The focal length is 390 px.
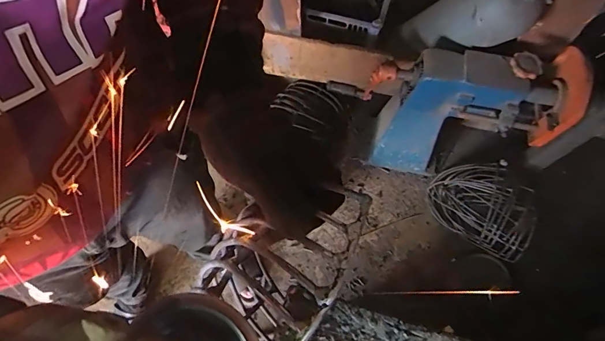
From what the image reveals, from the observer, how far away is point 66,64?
0.691 ft

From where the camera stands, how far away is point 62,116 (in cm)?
21.1

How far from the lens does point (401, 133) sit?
109.6 cm

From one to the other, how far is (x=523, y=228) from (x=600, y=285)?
25.4 cm

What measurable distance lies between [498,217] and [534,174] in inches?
10.30

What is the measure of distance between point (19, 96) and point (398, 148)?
1.024m

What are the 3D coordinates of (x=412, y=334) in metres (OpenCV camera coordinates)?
(0.064, 0.095, 0.226)

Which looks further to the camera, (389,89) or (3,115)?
(389,89)

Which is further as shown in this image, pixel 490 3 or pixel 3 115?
pixel 490 3

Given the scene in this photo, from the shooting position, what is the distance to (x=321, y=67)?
46.11 inches

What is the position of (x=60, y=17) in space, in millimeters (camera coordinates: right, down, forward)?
(-124, -79, 199)

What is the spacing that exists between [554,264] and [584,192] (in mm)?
244

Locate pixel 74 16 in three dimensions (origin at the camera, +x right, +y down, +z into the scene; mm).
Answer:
(-119, -80, 203)

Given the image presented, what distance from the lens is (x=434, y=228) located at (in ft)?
3.819

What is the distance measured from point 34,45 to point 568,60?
1039 millimetres

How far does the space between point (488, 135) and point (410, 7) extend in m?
0.551

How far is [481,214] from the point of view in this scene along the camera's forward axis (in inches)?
42.78

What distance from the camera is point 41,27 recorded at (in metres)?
0.196

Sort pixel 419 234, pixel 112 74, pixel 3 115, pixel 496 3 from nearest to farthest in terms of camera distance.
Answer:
1. pixel 3 115
2. pixel 112 74
3. pixel 496 3
4. pixel 419 234

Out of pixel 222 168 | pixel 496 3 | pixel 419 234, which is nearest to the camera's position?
pixel 222 168

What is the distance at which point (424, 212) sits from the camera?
1.169 m

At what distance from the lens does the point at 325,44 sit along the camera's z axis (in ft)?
3.635

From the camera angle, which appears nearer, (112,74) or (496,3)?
(112,74)
